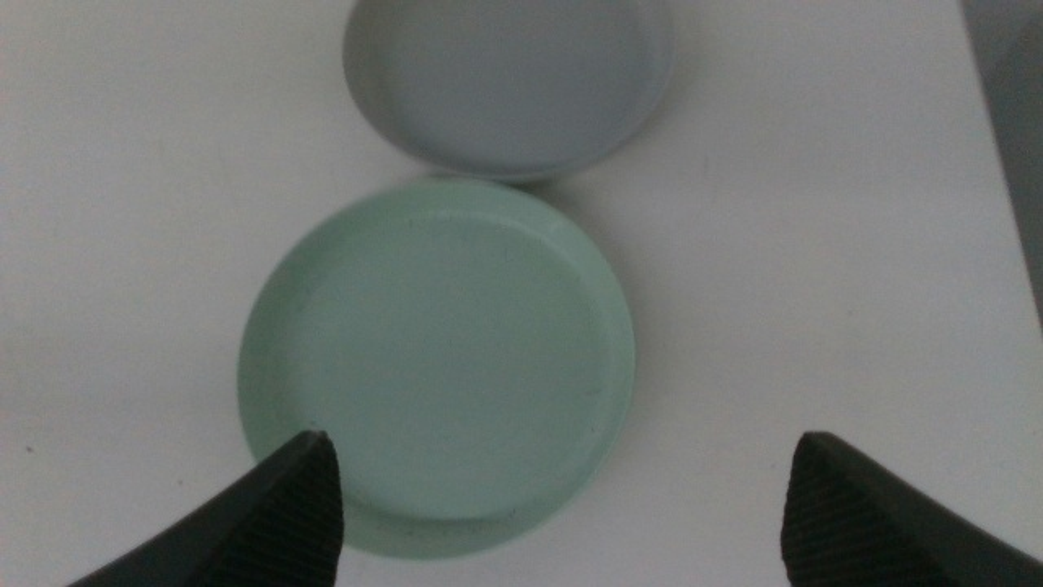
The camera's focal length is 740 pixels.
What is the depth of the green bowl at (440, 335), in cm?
37.5
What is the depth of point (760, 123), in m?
0.412
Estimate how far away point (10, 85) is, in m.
0.434
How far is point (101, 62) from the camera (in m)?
0.438
